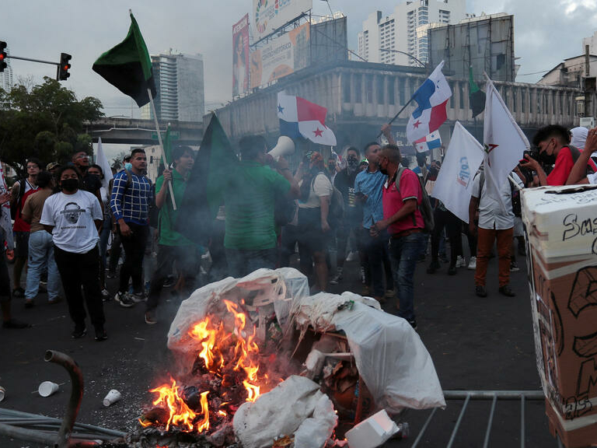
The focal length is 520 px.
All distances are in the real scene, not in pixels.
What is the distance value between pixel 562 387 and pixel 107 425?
3.29m

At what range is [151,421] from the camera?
10.1 feet

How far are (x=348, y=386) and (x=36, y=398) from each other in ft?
10.3

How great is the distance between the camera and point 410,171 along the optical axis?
5.61 metres

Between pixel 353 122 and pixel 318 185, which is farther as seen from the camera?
pixel 353 122

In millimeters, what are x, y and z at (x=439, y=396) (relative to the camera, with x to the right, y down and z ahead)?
(700, 855, 2557)

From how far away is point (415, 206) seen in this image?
5489 mm

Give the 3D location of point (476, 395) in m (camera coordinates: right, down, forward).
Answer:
(0.86, 0.83, 2.47)

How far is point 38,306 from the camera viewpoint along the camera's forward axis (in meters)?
8.00

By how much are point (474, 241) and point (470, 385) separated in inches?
207

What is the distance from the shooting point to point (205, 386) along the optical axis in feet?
10.1

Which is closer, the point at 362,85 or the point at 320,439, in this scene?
the point at 320,439

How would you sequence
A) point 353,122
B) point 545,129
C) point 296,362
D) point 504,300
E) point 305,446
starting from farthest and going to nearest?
point 353,122, point 504,300, point 545,129, point 296,362, point 305,446

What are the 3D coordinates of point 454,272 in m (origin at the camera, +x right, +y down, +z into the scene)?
(2.66, 0.83, 8.79)

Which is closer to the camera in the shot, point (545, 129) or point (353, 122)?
point (545, 129)

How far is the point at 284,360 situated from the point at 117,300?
549cm

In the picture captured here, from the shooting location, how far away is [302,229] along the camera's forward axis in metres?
7.70

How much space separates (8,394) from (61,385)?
408 millimetres

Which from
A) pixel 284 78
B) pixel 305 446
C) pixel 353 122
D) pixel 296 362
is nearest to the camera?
pixel 305 446

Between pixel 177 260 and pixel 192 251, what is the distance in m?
0.41

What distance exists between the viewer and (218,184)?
549 cm

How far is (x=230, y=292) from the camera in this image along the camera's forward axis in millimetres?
3302

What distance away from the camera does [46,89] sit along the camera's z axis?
41090mm
